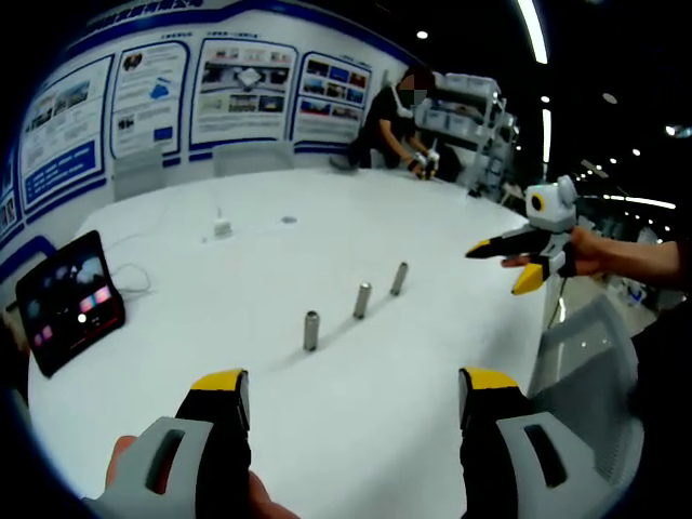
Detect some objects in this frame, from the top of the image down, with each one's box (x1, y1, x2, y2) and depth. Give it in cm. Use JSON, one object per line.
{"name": "white poster board", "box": [291, 52, 371, 145], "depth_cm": 197.0}
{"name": "gray chair", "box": [213, 142, 295, 177], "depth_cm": 87.8}
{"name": "silver metal cylinder", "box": [390, 263, 409, 296], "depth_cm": 34.1}
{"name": "silver metal cylinder", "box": [354, 282, 372, 319], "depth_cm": 28.3}
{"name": "silver metal cylinder", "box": [303, 310, 320, 351], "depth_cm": 22.2}

